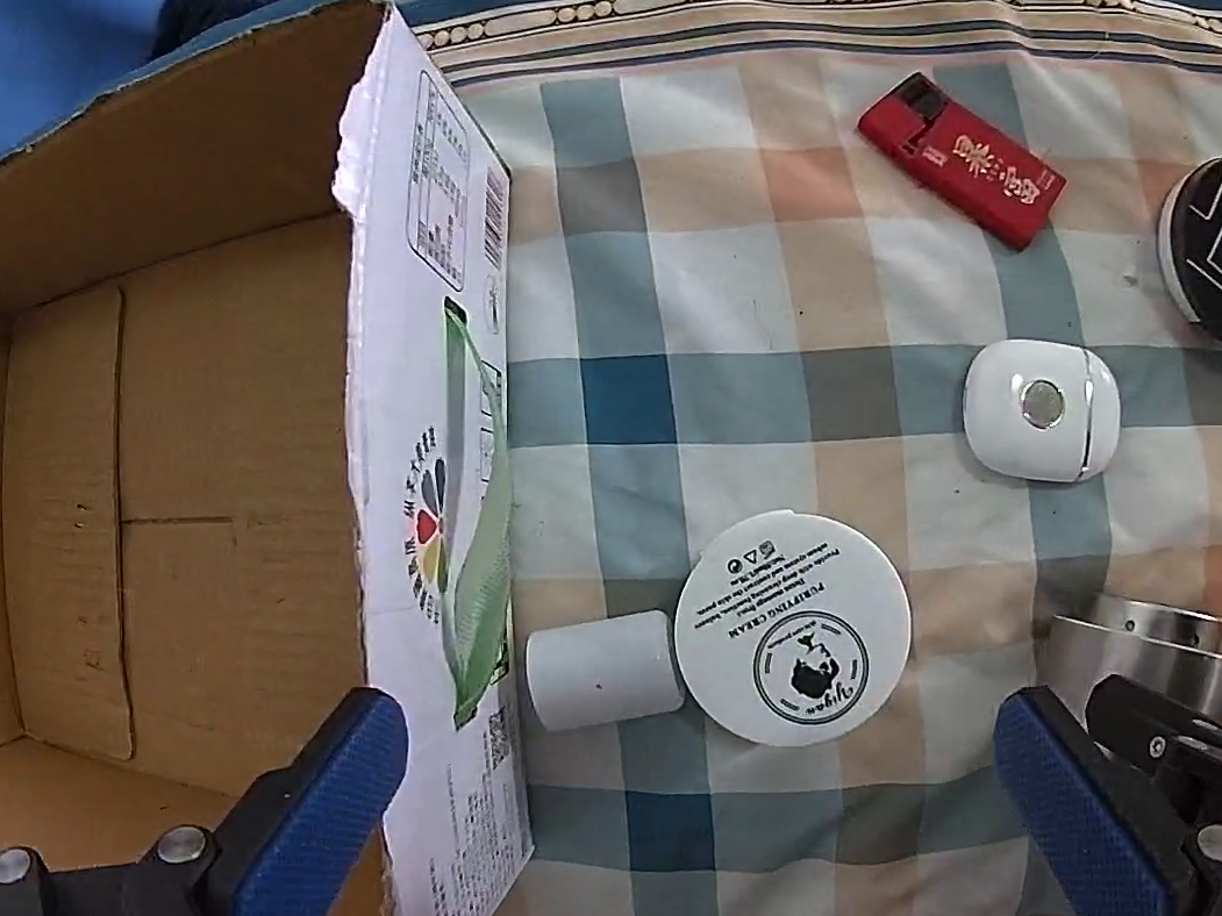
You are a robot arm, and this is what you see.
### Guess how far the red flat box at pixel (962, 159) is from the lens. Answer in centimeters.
21.5 cm

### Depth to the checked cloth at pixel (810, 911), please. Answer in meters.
0.216 m

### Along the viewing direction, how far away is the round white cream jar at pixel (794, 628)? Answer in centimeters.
19.2 cm

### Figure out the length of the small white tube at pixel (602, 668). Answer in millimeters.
45 mm

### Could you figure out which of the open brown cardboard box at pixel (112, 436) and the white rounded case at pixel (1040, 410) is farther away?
The open brown cardboard box

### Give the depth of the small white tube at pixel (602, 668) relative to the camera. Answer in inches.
8.0 in

